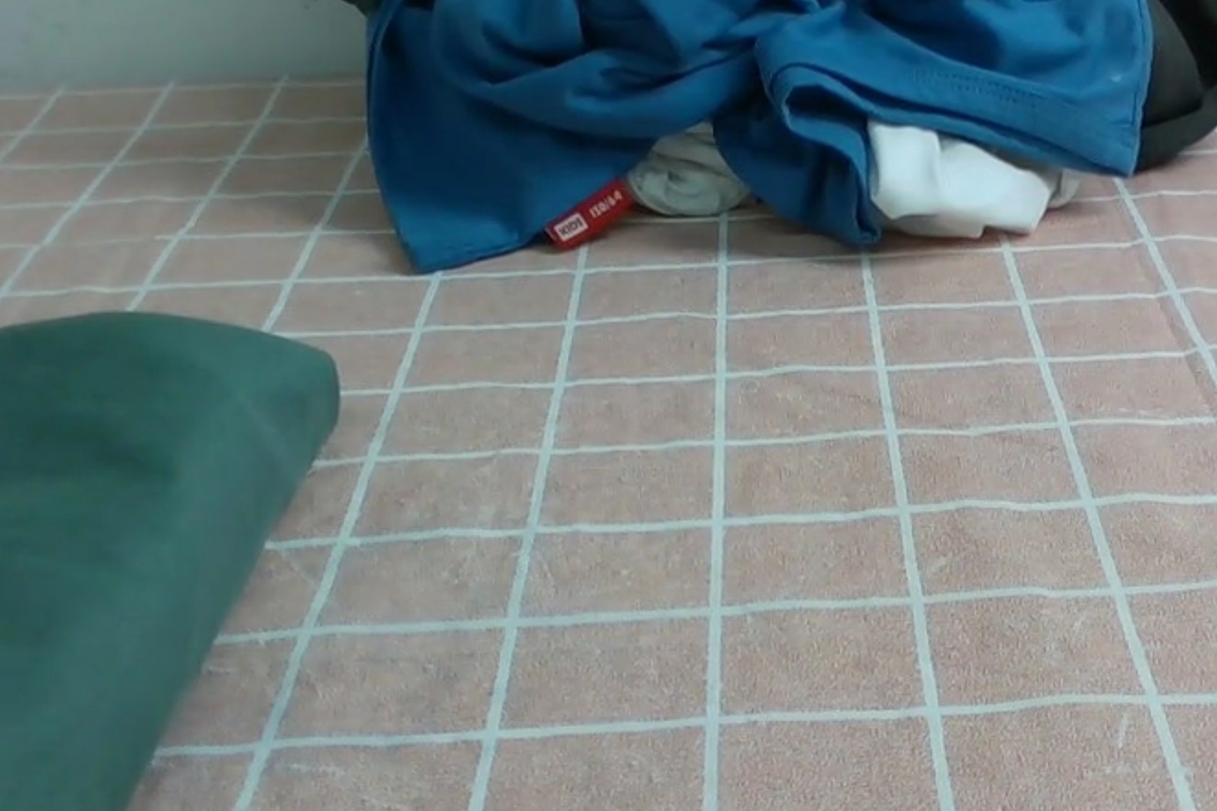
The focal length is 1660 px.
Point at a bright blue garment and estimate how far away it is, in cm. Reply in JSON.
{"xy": [793, 0], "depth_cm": 55.2}
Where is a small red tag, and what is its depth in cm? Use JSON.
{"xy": [581, 225], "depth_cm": 58.0}
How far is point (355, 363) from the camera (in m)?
0.520
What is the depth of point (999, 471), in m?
0.456
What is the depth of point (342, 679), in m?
0.391
